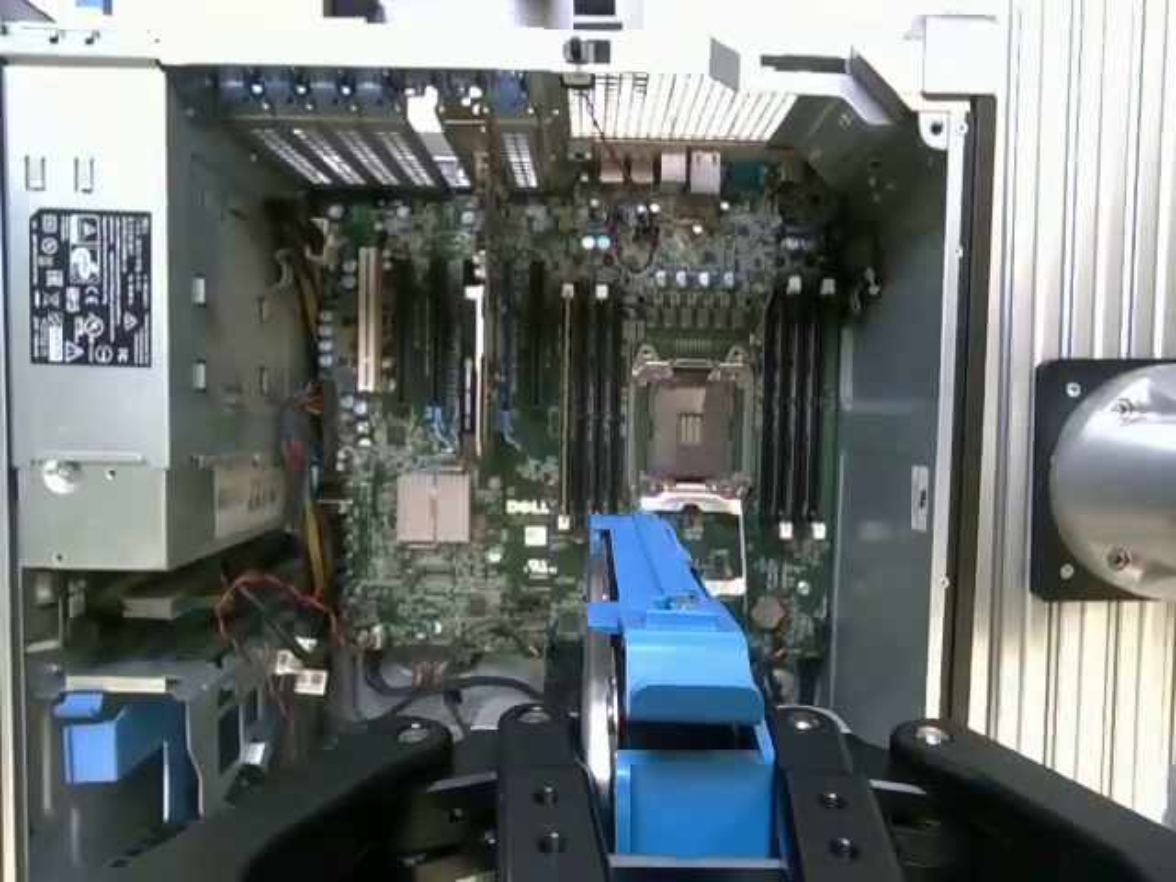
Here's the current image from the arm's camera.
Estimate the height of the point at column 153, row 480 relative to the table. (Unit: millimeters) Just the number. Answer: 151
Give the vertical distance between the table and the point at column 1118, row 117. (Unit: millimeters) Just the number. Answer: 0
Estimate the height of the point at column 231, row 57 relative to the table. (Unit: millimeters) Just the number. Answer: 159
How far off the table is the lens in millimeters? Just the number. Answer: 460
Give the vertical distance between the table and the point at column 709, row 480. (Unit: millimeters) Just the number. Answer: 15
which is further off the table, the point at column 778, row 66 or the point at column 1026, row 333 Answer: point at column 778, row 66
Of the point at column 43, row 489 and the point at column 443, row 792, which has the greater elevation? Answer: point at column 443, row 792
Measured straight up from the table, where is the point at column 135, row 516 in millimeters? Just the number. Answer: 151
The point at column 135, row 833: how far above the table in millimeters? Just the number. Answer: 76
